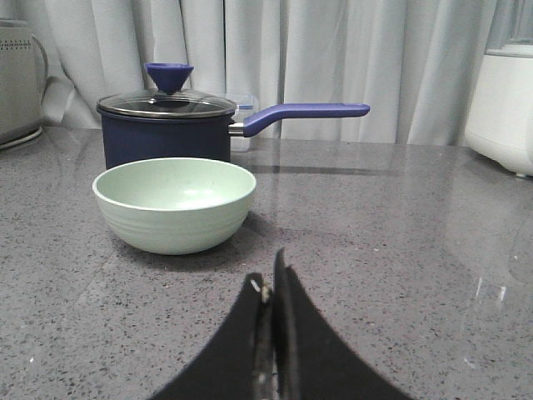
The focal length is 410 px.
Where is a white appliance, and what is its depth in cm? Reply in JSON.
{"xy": [21, 117], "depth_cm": 63.0}
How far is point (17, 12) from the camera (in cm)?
71.4
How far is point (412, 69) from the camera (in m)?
0.71
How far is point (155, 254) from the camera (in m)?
0.34
